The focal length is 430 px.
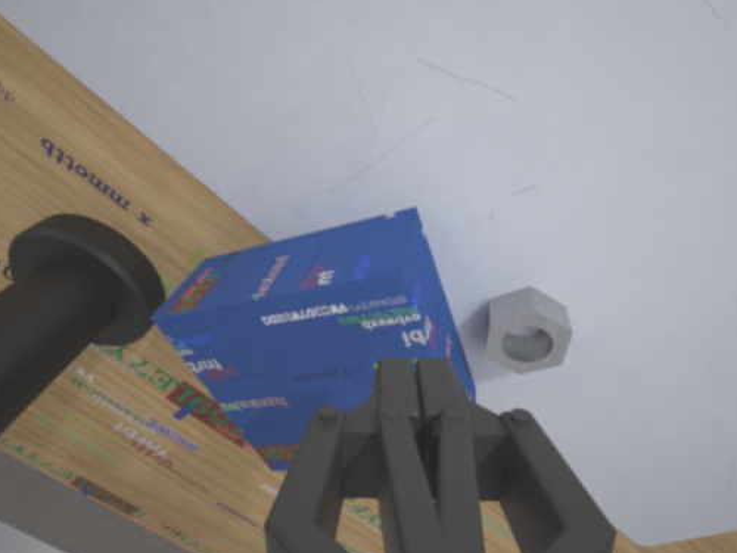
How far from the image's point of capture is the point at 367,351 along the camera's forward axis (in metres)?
0.192

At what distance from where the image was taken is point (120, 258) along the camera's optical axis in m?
0.246

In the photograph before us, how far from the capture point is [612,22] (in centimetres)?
15.1

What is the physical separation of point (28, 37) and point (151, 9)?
2.60 inches

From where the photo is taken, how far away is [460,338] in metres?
0.249

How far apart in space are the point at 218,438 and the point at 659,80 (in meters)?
0.379

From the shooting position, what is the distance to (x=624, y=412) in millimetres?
257

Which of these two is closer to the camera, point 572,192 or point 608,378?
point 572,192

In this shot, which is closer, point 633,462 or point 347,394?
point 347,394

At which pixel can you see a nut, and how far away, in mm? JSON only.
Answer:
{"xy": [526, 345], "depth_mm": 232}

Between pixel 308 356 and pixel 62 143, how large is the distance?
0.563 feet

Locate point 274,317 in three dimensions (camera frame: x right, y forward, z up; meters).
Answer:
(-0.041, 0.191, -0.018)

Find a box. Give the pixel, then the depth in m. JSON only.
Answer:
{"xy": [310, 325], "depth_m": 0.190}

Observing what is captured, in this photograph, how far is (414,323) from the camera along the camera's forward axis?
17.7 centimetres

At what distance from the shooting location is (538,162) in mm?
184

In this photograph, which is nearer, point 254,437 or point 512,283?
point 512,283

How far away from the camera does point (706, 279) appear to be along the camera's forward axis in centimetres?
19.9

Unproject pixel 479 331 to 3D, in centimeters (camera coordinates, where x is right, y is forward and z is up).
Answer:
(6.3, 24.3, -3.1)

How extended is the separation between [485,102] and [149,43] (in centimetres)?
14.5
